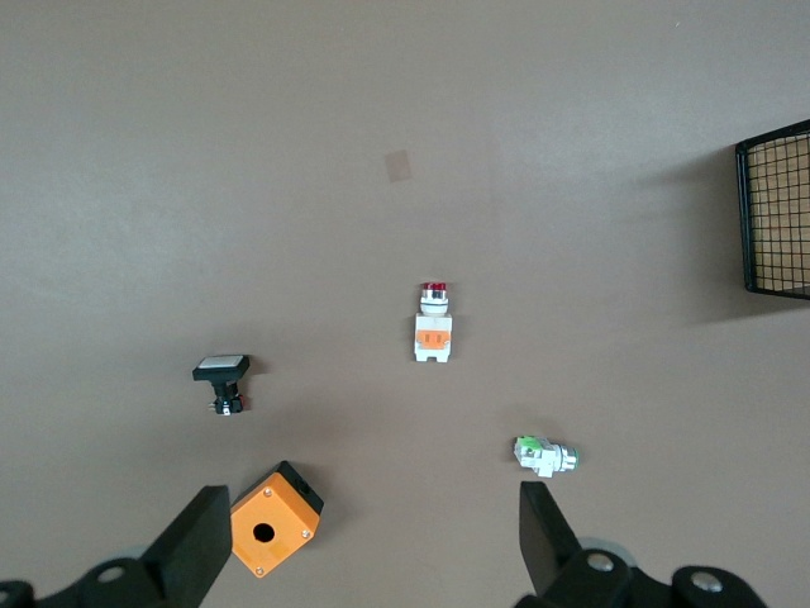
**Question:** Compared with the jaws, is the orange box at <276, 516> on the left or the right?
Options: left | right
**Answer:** left

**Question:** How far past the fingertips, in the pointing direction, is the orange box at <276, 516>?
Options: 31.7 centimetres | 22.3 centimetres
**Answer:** 31.7 centimetres

